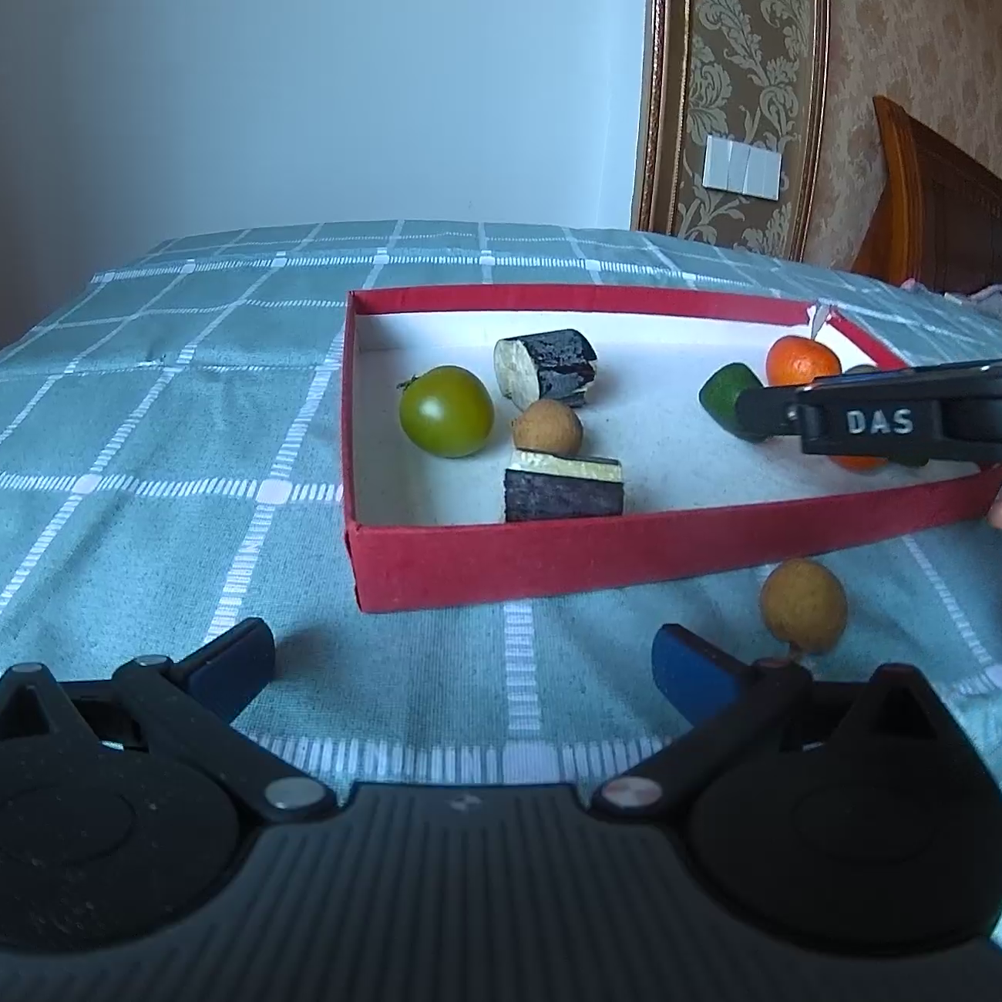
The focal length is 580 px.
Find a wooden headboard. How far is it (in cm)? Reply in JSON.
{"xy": [915, 234], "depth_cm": 80.6}
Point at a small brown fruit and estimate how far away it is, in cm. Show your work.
Position in the image: (547, 425)
Opposite edges: (513, 421), (582, 430)
Size in pixels = √((582 − 513)² + (430 − 421)²) = 70 px
True size ≈ 2.5 cm
Depth = focal length × true size ÷ size in pixels = 580 × 2.5 ÷ 70 = 20.7 cm
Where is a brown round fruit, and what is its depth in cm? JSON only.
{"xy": [804, 606], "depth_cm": 14.1}
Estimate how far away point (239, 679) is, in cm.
11.3
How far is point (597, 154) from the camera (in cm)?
76.1
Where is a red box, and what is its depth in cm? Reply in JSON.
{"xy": [765, 509], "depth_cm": 15.7}
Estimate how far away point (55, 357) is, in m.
0.31
